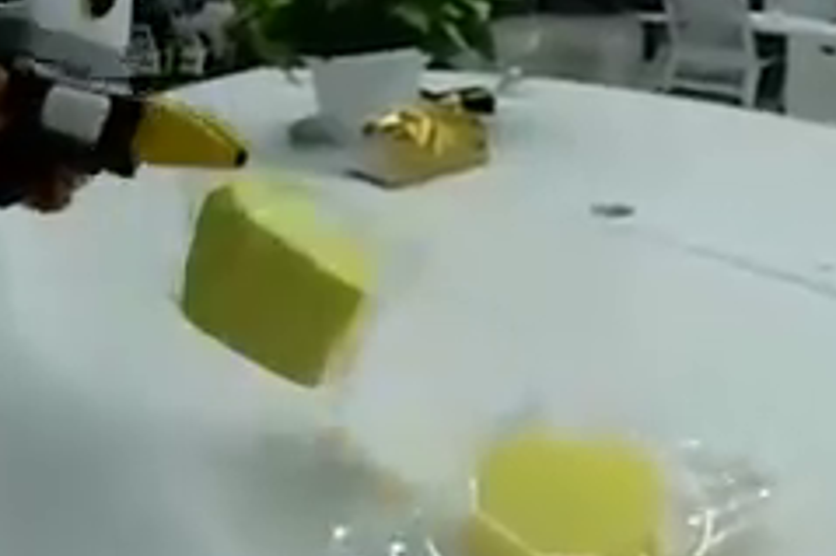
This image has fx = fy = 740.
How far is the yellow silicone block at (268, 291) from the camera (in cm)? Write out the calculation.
Physical span ≈ 6.9 cm
Edge pixels: (239, 350), (311, 206)
Span in the image = √((311 - 239)² + (350 - 206)²) = 161 px
Distance from the camera = focal length · physical span / span in the image = 740 · 6.9 / 161 = 31.7 cm
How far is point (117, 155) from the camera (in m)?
0.30
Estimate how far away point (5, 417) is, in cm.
42.5
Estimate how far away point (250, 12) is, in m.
0.86
